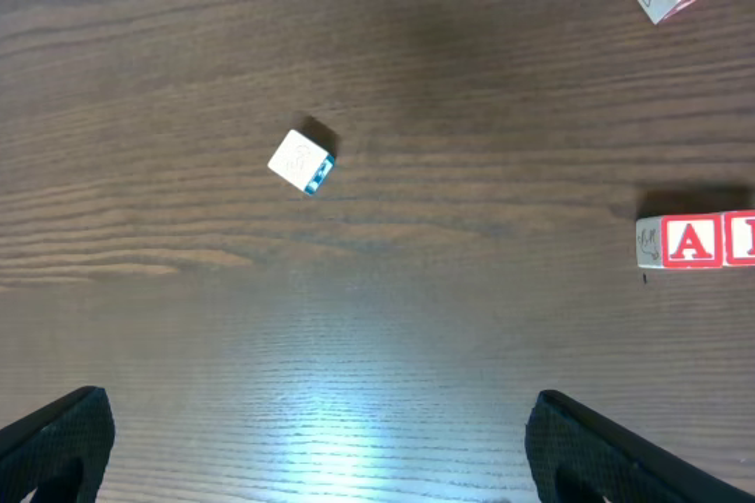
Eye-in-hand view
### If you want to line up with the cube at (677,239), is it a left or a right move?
right

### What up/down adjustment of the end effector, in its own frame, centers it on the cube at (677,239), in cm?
3.1 centimeters down

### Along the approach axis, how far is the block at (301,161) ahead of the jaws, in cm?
22.2 centimeters

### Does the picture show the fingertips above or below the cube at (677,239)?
below

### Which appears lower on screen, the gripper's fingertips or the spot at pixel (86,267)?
the gripper's fingertips

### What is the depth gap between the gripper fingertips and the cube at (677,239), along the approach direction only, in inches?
6.2 inches

